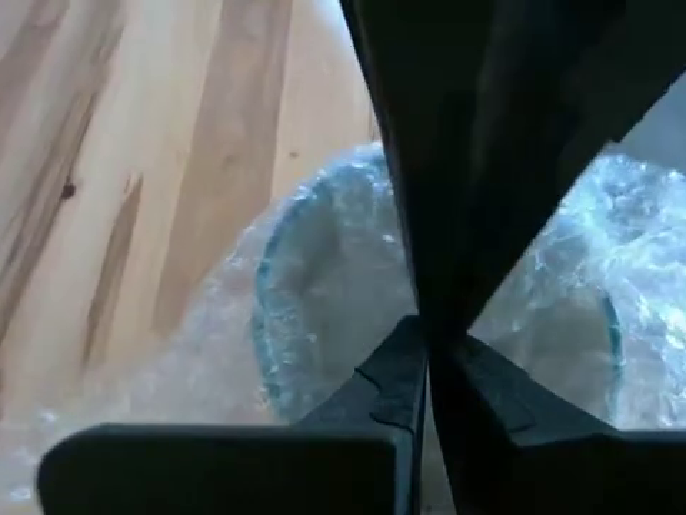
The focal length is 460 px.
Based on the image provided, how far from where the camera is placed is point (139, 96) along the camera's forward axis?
263 mm

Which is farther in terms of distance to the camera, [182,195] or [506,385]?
[182,195]

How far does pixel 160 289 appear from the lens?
211 mm

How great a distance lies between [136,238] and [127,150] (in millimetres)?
53

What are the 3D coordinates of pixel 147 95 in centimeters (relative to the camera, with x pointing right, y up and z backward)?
(-10.8, 9.0, -26.5)

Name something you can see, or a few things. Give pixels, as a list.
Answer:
- wrap (317, 286)

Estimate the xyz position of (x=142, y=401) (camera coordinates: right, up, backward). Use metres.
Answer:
(-0.079, -0.057, -0.187)

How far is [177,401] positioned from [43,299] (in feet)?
0.239

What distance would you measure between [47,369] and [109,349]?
0.88 inches

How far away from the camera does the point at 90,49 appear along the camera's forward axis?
0.275 meters

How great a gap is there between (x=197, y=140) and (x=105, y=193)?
0.054m

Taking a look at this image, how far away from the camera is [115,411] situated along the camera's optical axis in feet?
0.606

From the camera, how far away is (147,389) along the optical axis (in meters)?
0.190

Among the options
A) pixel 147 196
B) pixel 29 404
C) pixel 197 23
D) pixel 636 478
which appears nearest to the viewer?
pixel 636 478

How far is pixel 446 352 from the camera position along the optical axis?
86mm

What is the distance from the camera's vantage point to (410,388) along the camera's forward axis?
70 mm

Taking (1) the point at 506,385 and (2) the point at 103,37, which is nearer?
(1) the point at 506,385

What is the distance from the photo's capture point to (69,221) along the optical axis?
22.2cm
